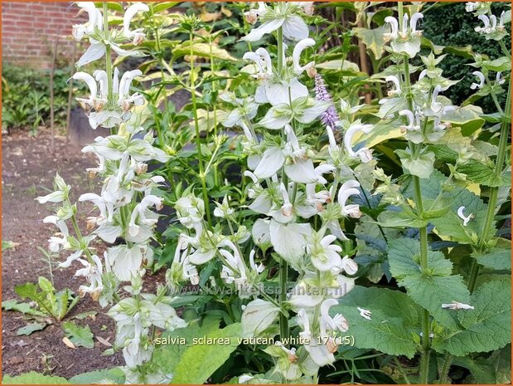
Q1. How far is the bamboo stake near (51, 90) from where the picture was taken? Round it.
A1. 3.4 m.

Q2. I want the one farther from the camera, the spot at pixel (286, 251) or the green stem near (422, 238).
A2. The green stem near (422, 238).

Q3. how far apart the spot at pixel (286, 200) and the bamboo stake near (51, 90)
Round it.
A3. 2.6 m.

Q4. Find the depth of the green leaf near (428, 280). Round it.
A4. 1.2 m.

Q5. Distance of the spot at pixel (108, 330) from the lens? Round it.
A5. 1.6 m.

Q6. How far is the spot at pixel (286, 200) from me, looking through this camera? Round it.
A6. 1.1 m.

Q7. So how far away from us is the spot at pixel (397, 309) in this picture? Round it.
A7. 1.3 m.

